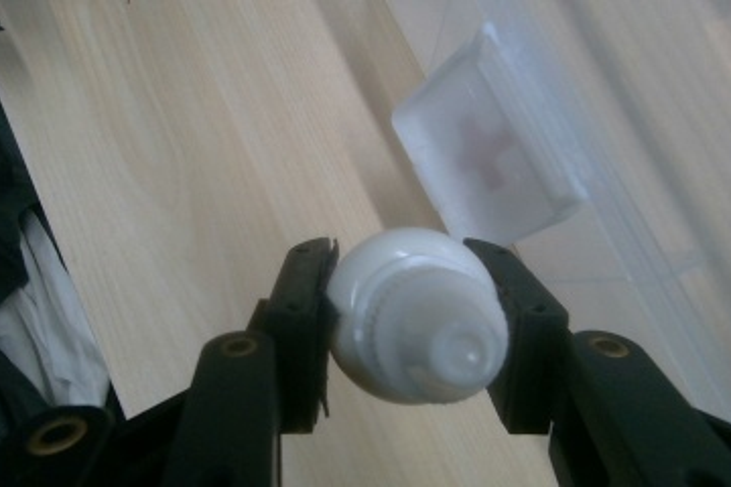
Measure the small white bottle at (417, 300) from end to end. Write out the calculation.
True span: about 3.4 cm
Endpoints: (412, 227), (424, 403)
Apparent span = sqrt((424 - 412)^2 + (403 - 227)^2) = 176 px
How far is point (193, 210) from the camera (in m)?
0.23
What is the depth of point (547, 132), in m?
0.13
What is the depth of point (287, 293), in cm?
8.2
